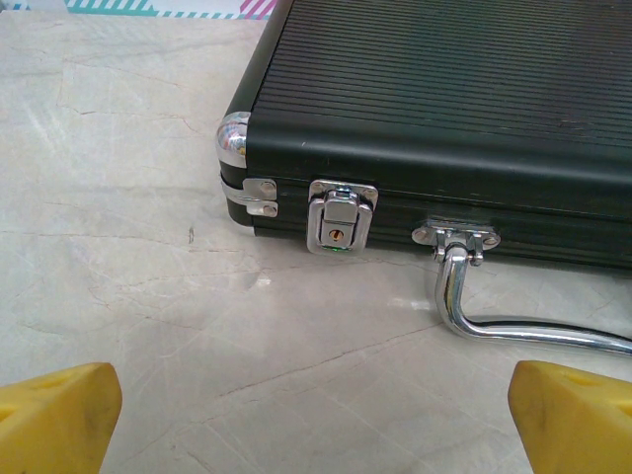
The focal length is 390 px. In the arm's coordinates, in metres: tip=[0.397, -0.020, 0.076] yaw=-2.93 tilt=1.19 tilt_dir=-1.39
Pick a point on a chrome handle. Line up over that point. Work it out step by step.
Chrome handle: pixel (450, 281)
Where the gripper would land: (304, 447)
Error right in the image ≈ 0.058 m
Error up in the image ≈ 0.055 m
Image right, in the arm's axes = (cos(yaw), sin(yaw)) = (cos(-2.93), sin(-2.93)) = (-0.978, -0.210)
Image up, in the arm's axes = (-sin(yaw), cos(yaw)) = (0.210, -0.978)
Move = error right · image right + error up · image up = 0.058 · (-0.978, -0.210) + 0.055 · (0.210, -0.978) = (-0.045, -0.066) m
New position = tip + move = (0.397, -0.020) + (-0.045, -0.066) = (0.352, -0.086) m
Distance to move = √((-0.045)² + (-0.066)²) = 0.080 m
Already lined up (within 0.02 m)? 0.080 ≥ 0.02, so no
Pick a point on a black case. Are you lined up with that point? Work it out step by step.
Black case: pixel (484, 113)
Where the gripper would land: (304, 447)
Error right in the image ≈ 0.071 m
Error up in the image ≈ 0.107 m
Image right, in the arm's axes = (cos(yaw), sin(yaw)) = (cos(-2.93), sin(-2.93)) = (-0.978, -0.210)
Image up, in the arm's axes = (-sin(yaw), cos(yaw)) = (0.210, -0.978)
Move = error right · image right + error up · image up = 0.071 · (-0.978, -0.210) + 0.107 · (0.210, -0.978) = (-0.047, -0.120) m
New position = tip + move = (0.397, -0.020) + (-0.047, -0.120) = (0.350, -0.140) m
Distance to move = √((-0.047)² + (-0.120)²) = 0.129 m
Lined up (within 0.02 m)? 0.129 ≥ 0.02, so no
